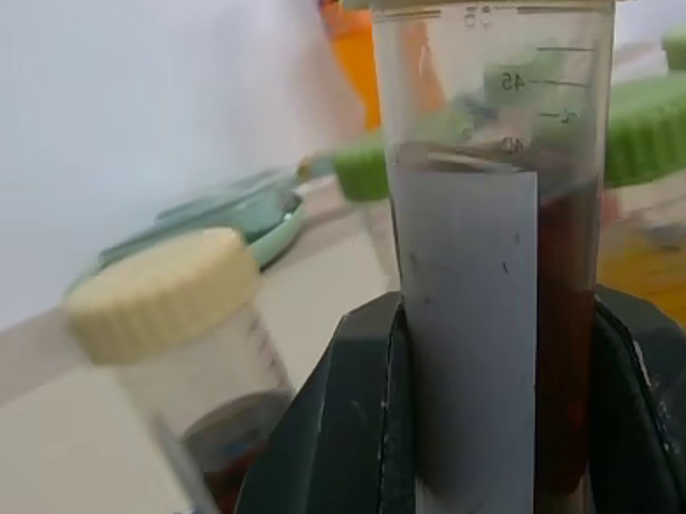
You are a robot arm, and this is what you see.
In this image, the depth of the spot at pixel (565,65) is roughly 2.7 in.
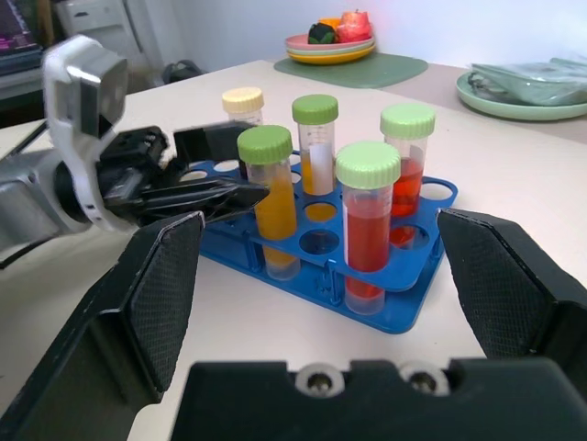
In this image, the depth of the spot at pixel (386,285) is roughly 8.7 in.
